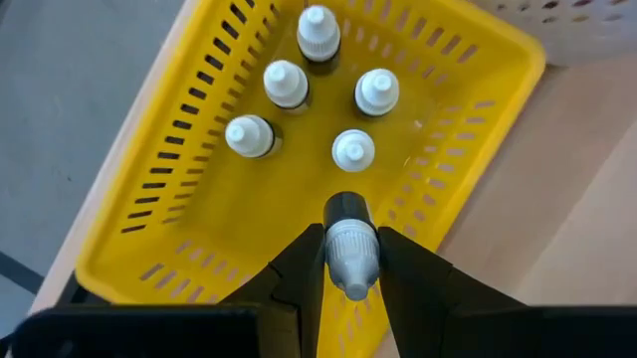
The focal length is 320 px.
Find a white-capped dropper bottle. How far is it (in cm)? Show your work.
Position in the image: (253, 137)
Edge pixels: (244, 155), (262, 118)
Size in pixels = √((262 − 244)² + (155 − 118)²) = 41 px
Real size ≈ 1.7 cm
Distance from the camera = focal length × real size ÷ size in pixels = 320 × 1.7 ÷ 41 = 13.3 cm
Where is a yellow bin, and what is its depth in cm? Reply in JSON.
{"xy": [206, 209], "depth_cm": 17.1}
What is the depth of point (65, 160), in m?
1.053
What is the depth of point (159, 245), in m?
0.152
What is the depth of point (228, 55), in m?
0.135
